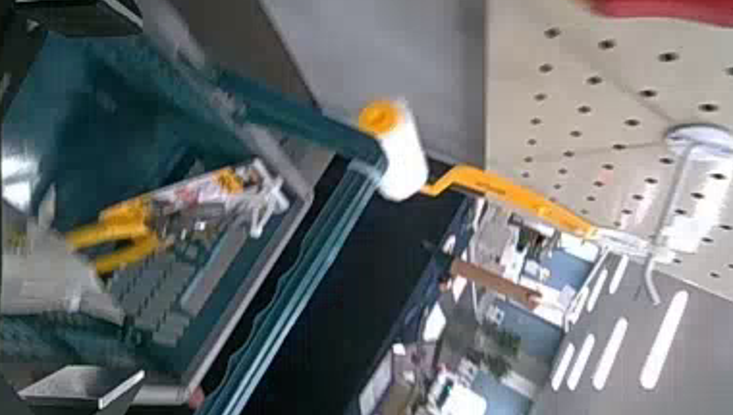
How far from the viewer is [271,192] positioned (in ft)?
1.127

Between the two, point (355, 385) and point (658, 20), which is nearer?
point (658, 20)

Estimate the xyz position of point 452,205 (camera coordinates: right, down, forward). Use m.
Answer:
(0.334, -0.008, 1.653)

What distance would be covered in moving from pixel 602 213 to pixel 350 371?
1276mm

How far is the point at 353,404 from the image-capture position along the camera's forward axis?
145.6 cm

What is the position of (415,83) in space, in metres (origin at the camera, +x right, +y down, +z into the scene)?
(0.047, -0.120, 0.408)

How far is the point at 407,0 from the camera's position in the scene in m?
0.304

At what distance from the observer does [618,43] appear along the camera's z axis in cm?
22.3

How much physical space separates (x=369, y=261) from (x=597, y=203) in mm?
1300

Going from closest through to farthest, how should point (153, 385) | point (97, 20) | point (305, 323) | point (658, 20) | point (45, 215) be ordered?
point (97, 20)
point (658, 20)
point (153, 385)
point (45, 215)
point (305, 323)

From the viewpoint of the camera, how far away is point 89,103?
0.337 m

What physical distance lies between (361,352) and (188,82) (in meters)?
1.398

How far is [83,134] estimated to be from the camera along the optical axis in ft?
1.128

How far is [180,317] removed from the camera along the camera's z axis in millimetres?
357

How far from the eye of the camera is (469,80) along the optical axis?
1.178 feet

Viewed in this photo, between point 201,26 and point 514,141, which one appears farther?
point 201,26

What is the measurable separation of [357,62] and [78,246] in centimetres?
30.2
